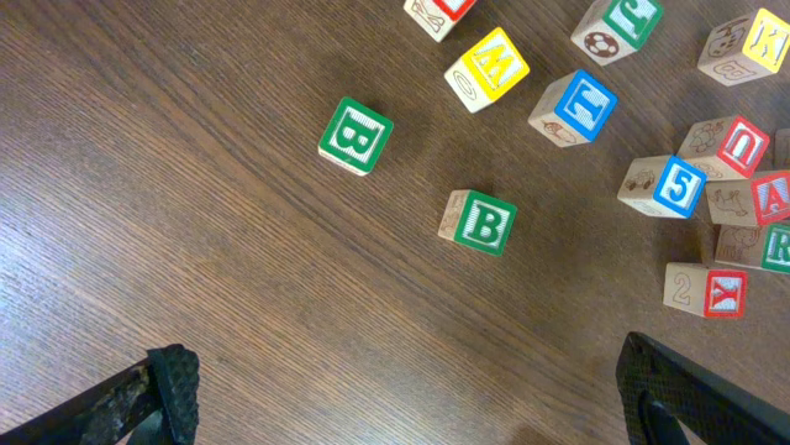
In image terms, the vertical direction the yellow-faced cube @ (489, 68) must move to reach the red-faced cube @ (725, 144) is down.
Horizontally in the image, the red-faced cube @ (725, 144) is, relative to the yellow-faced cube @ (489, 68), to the right.
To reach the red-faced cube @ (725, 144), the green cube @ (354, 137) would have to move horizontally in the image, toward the right.
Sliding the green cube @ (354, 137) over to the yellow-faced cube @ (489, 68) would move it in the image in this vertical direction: up.
